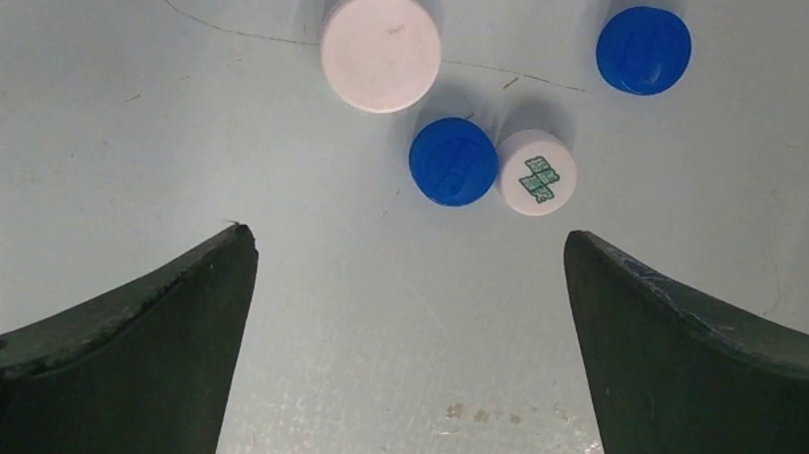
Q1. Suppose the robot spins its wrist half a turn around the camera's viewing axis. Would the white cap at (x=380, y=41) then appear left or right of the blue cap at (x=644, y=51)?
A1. Right.

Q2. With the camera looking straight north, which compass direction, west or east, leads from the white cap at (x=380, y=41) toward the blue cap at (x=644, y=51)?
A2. East.

